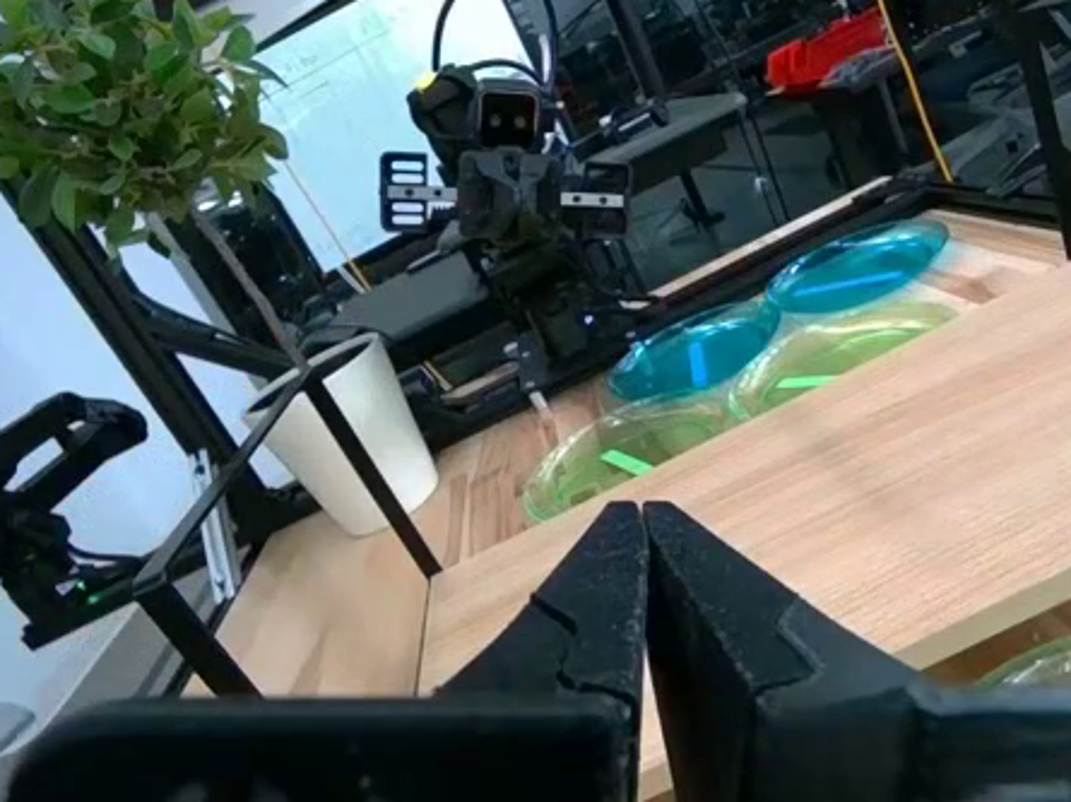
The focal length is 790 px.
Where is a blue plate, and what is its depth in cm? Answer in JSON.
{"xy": [862, 266], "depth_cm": 67.8}
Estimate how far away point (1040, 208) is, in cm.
59.3
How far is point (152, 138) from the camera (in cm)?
56.1
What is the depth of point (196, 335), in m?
0.72
